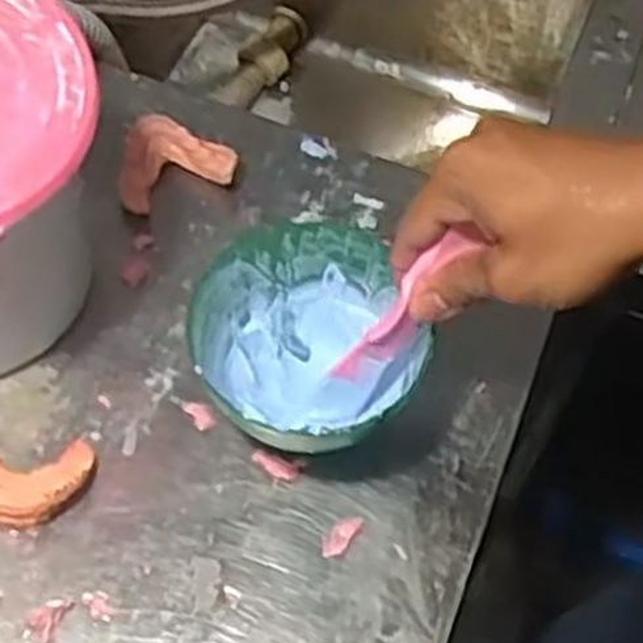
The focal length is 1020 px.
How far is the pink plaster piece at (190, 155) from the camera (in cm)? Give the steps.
Edge pixels: (121, 165), (238, 165)
Physical span ≈ 7.3 cm
Span in the image = 238 − 121 = 117 px
Depth = focal length × physical span / span in the image = 1020 × 7.3 / 117 = 63.6 cm
